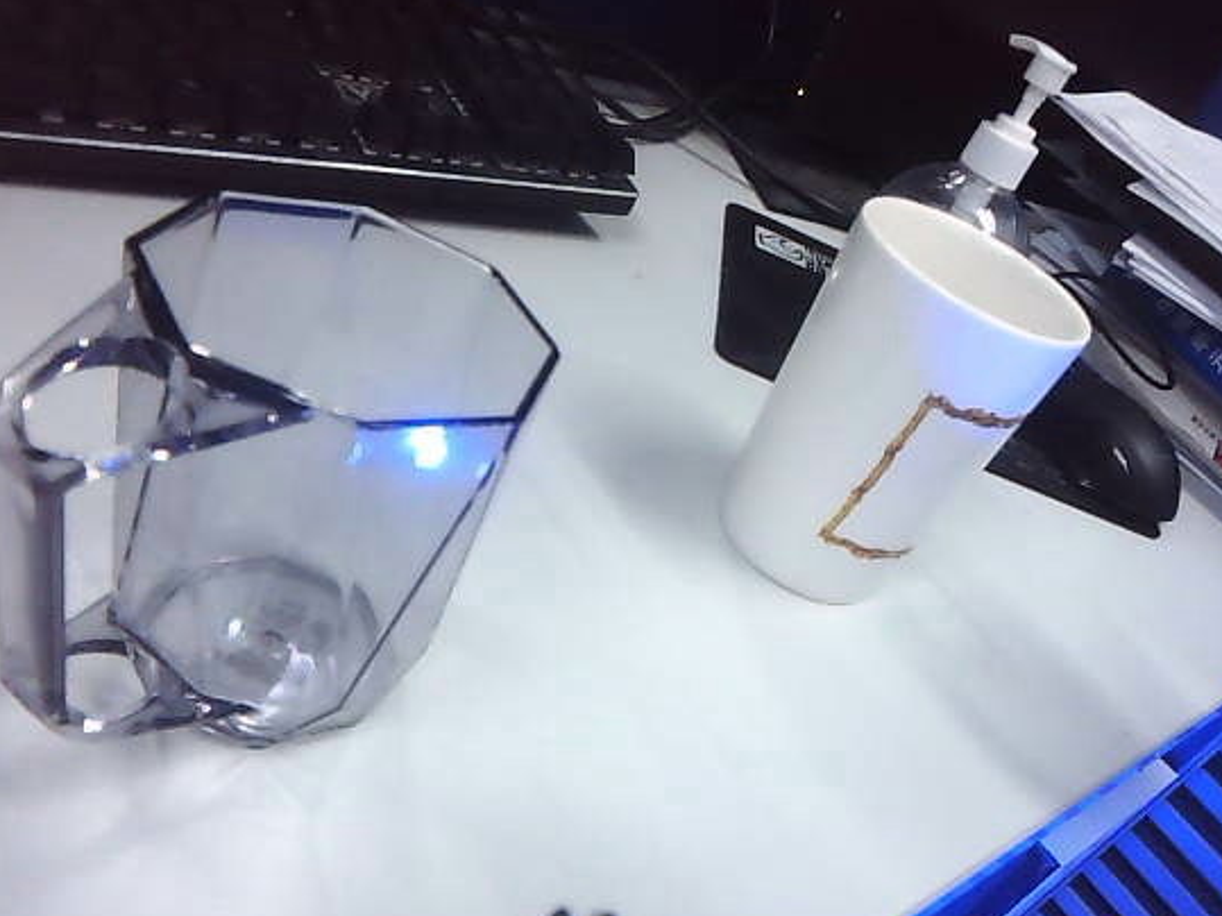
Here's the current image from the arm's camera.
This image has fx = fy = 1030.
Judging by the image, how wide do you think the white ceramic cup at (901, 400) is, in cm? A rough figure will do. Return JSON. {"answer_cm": 7}
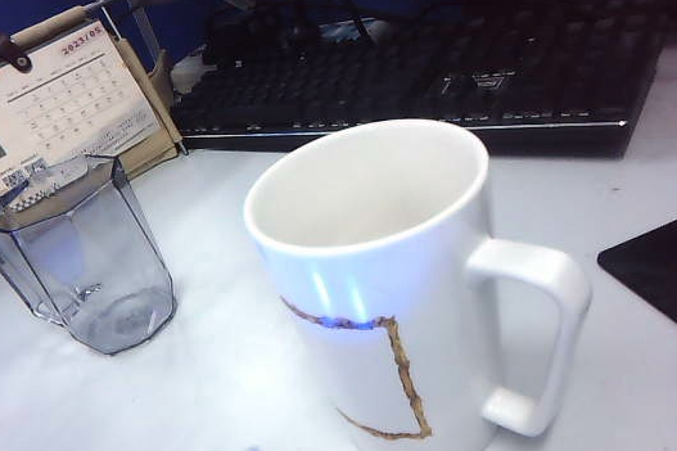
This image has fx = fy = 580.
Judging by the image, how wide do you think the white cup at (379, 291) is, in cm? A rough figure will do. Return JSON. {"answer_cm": 8}
